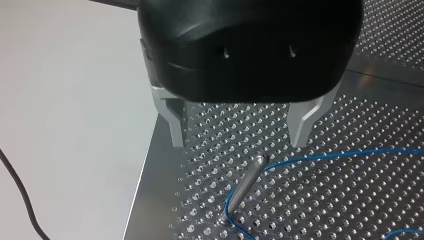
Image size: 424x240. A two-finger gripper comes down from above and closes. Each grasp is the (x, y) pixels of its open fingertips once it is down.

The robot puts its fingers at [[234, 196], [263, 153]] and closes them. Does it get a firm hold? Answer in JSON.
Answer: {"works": true}

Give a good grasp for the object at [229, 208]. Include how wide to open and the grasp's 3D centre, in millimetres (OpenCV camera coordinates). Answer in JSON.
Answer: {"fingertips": [[233, 161], [272, 191]], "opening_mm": 43, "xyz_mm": [33, 42, 271]}

